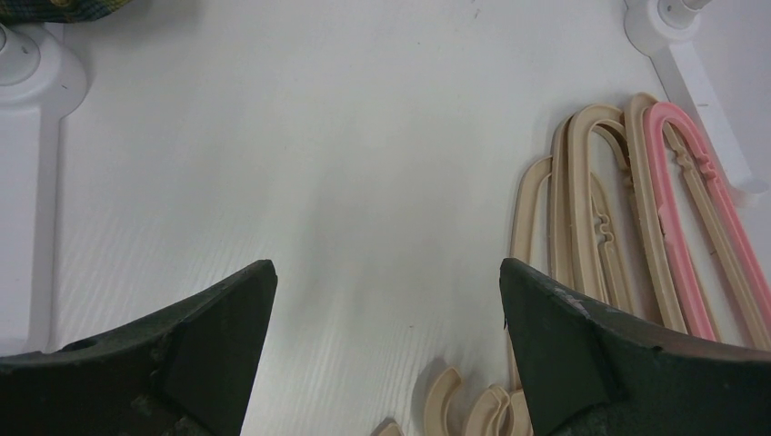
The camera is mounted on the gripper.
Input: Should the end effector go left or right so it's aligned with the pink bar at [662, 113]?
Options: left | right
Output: right
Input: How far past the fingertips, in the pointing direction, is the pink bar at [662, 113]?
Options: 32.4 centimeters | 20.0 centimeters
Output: 20.0 centimeters
